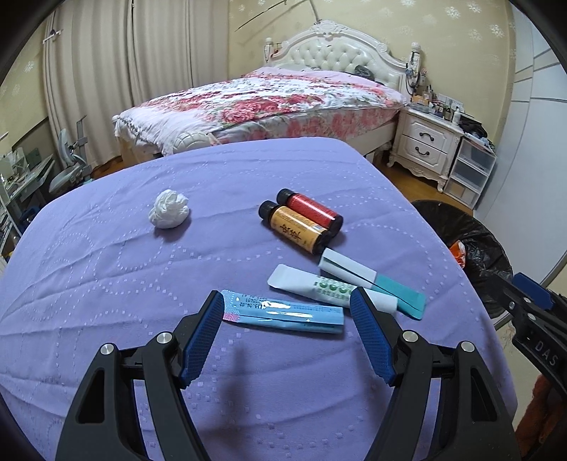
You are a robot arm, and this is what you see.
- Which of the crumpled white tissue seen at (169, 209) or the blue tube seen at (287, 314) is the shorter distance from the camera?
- The blue tube.
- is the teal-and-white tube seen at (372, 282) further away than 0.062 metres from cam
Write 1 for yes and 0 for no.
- 1
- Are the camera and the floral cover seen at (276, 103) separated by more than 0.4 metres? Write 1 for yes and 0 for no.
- 1
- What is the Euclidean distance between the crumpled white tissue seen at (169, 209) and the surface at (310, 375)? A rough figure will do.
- Roughly 0.19 metres.
